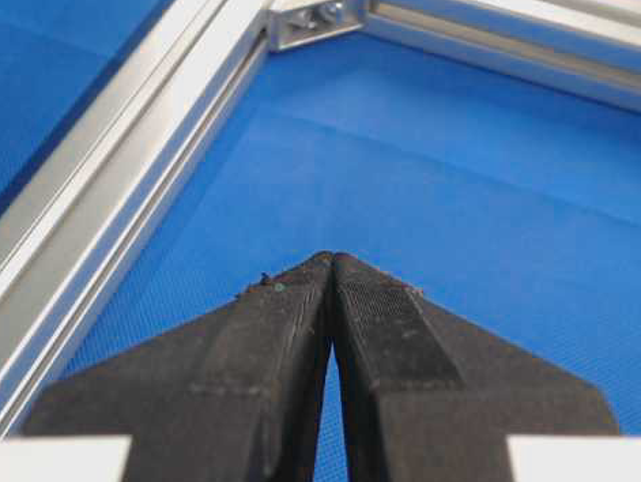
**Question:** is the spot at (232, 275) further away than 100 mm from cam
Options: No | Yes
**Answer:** Yes

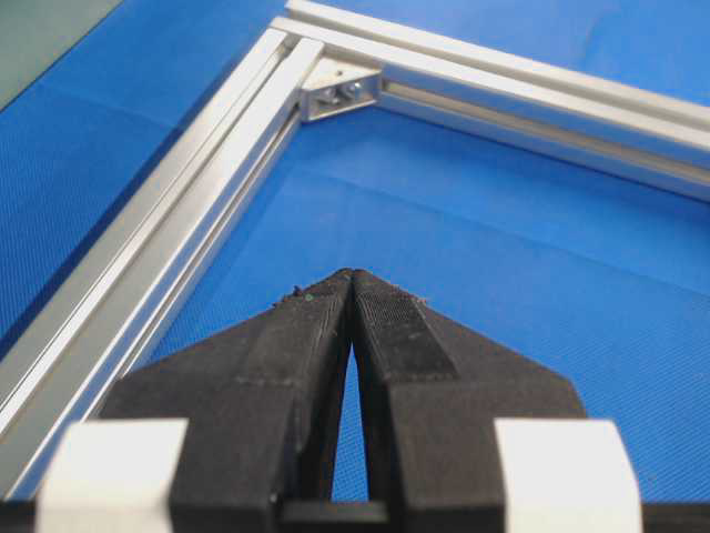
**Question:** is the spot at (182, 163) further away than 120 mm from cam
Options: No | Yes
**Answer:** Yes

